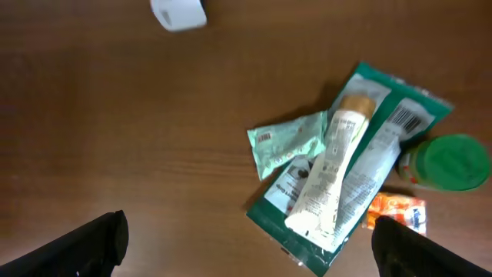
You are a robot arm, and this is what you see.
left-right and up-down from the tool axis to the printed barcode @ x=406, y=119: right by 22.2cm / down by 4.8cm
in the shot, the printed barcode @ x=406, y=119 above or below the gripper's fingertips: above
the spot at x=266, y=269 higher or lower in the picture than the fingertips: lower
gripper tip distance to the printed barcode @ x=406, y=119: 33.7cm
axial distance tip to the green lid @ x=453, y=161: 18.0cm
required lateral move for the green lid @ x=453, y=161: right
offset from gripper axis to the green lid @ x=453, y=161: right by 24.3cm / down by 7.3cm
